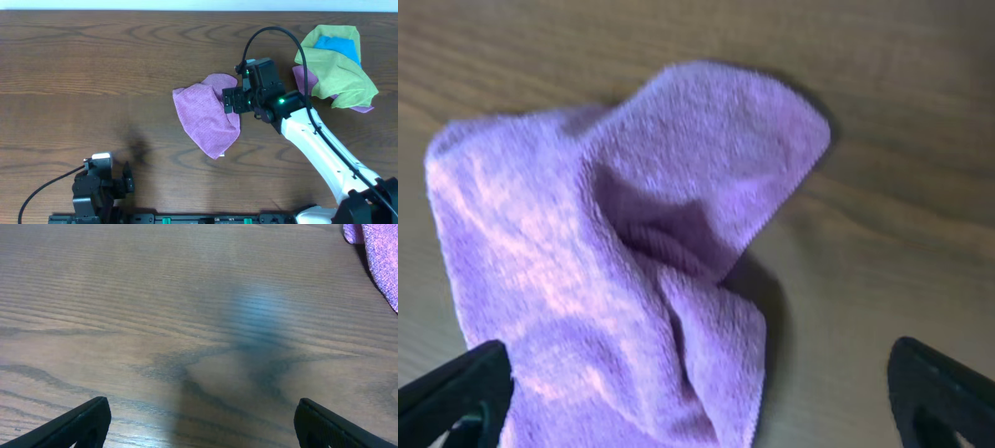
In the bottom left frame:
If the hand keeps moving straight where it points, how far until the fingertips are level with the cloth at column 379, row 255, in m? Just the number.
0.20
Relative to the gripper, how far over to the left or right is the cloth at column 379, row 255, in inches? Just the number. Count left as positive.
-9
